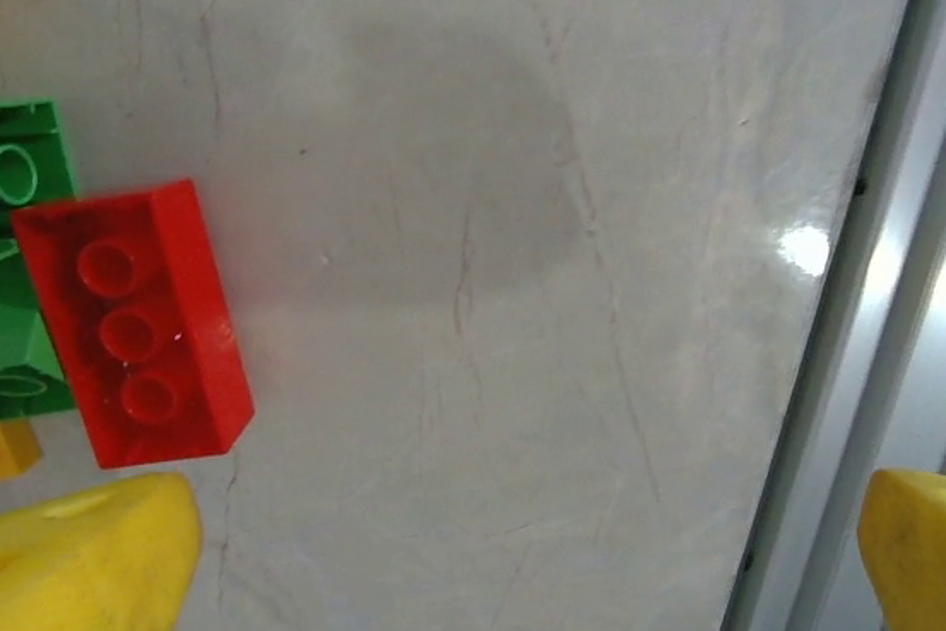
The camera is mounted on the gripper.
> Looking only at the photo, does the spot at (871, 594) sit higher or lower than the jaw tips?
lower
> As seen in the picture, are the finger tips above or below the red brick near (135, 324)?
below
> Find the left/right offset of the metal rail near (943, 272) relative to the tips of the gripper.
110 millimetres to the right
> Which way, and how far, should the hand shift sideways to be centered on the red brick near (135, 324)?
88 millimetres to the left
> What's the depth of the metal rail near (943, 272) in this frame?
about 174 millimetres
